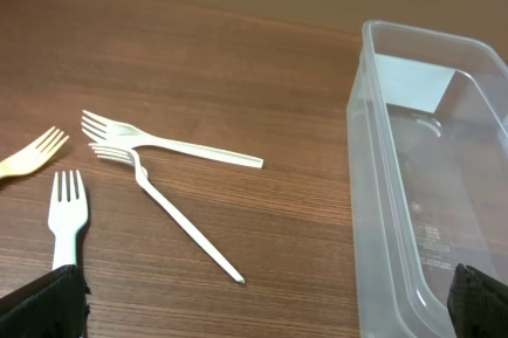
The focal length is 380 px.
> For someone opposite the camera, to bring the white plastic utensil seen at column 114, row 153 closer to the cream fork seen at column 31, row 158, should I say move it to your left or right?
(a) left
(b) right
b
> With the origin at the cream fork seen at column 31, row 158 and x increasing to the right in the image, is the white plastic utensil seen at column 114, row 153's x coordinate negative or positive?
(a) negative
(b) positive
b
